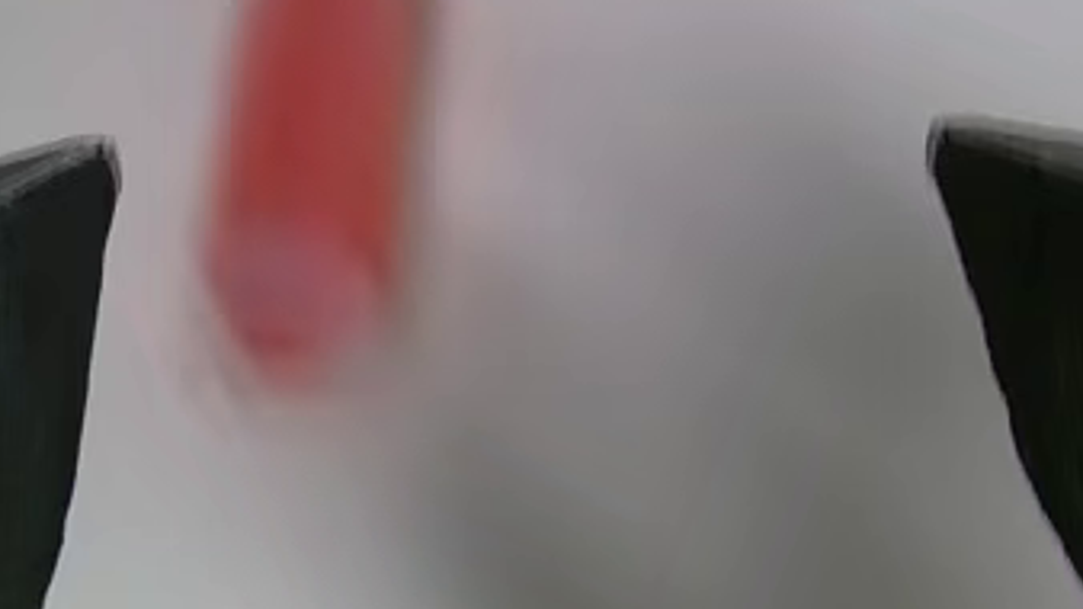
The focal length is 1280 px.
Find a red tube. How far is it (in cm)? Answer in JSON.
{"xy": [328, 56], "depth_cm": 19.3}
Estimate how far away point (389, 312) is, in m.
0.187
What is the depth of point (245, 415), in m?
0.179
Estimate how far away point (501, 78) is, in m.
0.210
